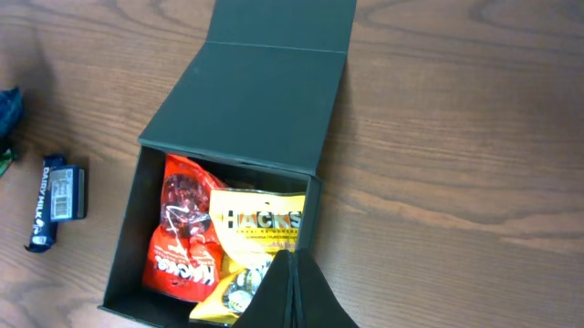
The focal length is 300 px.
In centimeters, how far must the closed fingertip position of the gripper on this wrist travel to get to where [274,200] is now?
23.3

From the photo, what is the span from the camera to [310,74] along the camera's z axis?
35.7 centimetres

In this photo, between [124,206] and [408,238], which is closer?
[408,238]

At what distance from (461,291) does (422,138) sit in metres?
0.17

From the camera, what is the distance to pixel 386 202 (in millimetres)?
339

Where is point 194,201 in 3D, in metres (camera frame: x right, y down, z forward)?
(-0.110, 0.046, 0.343)

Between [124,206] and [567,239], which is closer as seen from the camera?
[567,239]

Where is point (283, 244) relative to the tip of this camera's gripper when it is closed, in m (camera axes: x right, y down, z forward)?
(-0.006, 0.053, 0.219)

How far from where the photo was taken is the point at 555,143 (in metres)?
0.31

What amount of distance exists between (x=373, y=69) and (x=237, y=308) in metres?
0.32

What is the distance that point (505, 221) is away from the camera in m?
0.31

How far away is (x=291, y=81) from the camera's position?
0.35 metres

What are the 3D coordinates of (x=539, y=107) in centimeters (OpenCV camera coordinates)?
(27.4, -6.1, 32.1)

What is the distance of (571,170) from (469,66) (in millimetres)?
152

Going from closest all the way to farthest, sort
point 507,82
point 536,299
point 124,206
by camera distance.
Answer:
point 536,299 → point 507,82 → point 124,206

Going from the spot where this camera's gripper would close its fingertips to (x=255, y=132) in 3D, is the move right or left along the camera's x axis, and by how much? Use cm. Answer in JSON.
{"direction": "left", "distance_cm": 3.5}

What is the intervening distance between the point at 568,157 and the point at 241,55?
0.39m

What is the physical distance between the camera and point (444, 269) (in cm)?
31.7

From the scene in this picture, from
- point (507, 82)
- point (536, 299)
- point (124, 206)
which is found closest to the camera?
point (536, 299)

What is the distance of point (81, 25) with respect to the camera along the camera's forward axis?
0.48m

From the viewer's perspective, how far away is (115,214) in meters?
0.41

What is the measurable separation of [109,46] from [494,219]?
0.58 m

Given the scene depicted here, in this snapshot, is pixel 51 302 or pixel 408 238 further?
pixel 51 302

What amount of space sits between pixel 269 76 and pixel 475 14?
25.8 cm

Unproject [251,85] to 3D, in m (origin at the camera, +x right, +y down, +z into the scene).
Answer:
(-0.046, -0.093, 0.357)

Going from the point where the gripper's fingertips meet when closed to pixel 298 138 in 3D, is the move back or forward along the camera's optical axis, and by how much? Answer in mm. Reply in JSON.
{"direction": "forward", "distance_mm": 206}

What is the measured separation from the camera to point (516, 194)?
1.026 ft
